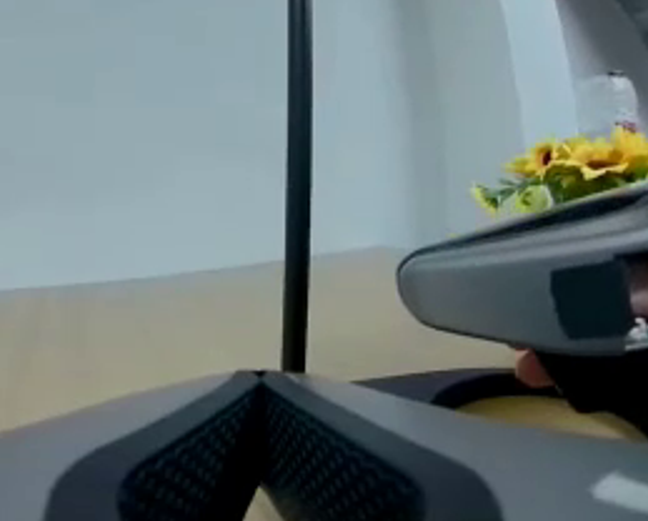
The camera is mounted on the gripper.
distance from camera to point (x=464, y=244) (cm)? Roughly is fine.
about 13 cm
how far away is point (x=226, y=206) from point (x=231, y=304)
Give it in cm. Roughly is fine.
about 28 cm
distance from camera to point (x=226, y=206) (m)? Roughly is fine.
about 0.67 m
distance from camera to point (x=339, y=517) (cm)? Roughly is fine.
about 8 cm
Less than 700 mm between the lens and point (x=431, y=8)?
no
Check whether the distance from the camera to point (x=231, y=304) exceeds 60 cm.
no
